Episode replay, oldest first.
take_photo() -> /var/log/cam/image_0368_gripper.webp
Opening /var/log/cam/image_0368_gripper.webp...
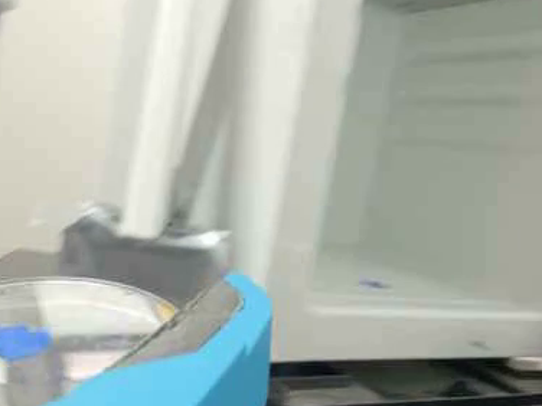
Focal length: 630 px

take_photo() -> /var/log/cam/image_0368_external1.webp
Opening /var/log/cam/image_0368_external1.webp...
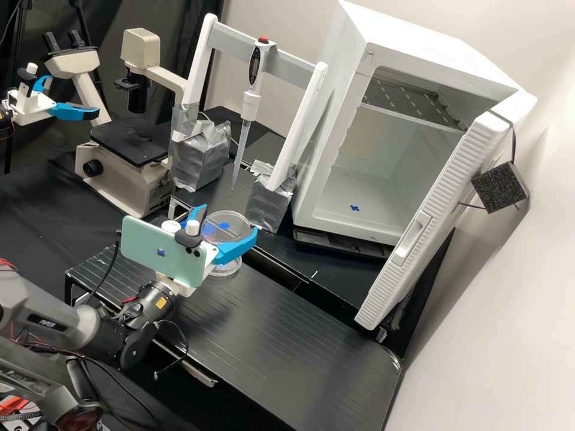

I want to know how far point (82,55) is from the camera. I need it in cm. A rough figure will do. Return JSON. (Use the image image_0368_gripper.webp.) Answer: {"result_cm": 126}
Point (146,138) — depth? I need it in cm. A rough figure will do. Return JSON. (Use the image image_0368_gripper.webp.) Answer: {"result_cm": 36}
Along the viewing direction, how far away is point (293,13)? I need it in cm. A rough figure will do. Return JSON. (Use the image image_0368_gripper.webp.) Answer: {"result_cm": 38}
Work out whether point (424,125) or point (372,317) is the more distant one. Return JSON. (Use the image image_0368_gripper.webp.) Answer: {"result": "point (424,125)"}
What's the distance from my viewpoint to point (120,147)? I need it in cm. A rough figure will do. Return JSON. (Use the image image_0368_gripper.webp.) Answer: {"result_cm": 59}
